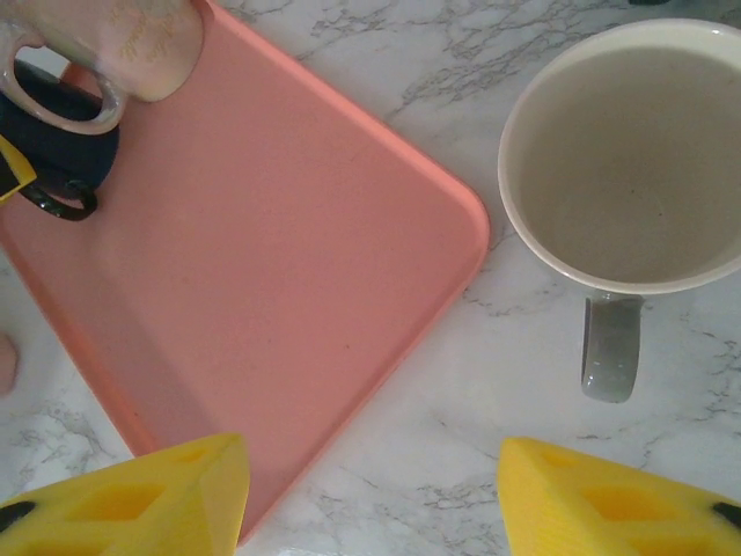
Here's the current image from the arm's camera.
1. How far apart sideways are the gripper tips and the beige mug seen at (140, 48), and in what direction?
Roughly 15.9 cm left.
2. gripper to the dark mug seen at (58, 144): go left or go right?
I'm going with left.
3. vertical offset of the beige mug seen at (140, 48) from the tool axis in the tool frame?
It's 8.8 cm up in the gripper's frame.
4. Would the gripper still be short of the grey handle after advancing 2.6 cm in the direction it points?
yes
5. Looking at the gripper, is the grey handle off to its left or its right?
Right for the grey handle.
